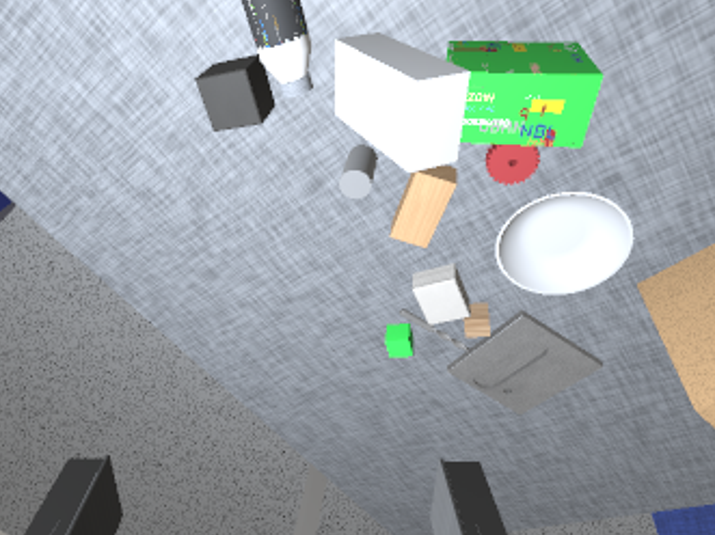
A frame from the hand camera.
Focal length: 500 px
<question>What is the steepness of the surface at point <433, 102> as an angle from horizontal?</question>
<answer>Approx. 34°</answer>
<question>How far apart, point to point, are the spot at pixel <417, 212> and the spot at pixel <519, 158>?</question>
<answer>Approx. 4 inches</answer>
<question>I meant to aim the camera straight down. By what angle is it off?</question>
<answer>Approx. 38°</answer>
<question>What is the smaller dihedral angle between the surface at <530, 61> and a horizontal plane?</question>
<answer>Approx. 90°</answer>
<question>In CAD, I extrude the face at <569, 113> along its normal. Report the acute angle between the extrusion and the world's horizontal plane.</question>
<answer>Approx. 90°</answer>
